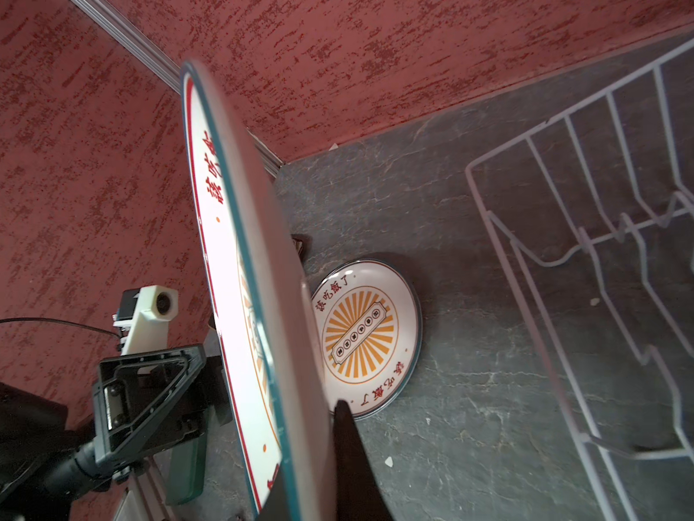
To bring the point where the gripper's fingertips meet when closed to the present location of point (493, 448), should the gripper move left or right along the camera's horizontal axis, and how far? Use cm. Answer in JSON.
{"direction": "right", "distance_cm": 13.8}

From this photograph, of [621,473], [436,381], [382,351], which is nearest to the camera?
[621,473]

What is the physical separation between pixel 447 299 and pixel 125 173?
66.1 centimetres

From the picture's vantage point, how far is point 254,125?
2.356ft

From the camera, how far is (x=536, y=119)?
38.8cm

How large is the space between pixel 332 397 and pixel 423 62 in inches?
18.76

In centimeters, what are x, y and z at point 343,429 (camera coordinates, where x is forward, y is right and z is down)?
(7.9, -0.1, 4.2)

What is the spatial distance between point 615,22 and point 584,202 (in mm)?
216

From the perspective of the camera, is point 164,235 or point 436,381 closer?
point 436,381

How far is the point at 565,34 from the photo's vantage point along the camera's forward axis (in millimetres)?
382

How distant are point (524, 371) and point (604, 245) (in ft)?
0.43

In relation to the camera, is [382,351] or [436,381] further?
[382,351]

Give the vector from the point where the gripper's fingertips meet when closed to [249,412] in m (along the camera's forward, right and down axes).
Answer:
(0.068, -0.046, 0.032)

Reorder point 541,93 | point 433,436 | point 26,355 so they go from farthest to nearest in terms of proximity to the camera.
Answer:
point 26,355 > point 541,93 > point 433,436

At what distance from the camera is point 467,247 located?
37.0 cm

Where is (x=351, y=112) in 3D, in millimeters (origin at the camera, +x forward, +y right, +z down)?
(587, 6, -280)

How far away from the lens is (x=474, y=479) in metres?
0.28

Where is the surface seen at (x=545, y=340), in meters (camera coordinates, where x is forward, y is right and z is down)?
(0.288, 0.179, 0.068)

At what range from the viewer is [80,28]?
508 mm

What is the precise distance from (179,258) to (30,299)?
0.26m

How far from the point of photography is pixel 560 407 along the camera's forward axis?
26.3 cm

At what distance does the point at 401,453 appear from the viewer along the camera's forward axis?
1.042ft

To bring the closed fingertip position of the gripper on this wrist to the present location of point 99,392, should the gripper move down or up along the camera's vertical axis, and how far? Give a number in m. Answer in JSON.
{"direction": "down", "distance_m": 0.040}

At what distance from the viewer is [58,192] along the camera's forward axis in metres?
0.49

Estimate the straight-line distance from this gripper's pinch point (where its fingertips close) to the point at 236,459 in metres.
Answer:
0.46

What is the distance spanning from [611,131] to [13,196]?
0.86m

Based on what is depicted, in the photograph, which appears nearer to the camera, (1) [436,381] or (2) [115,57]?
(1) [436,381]
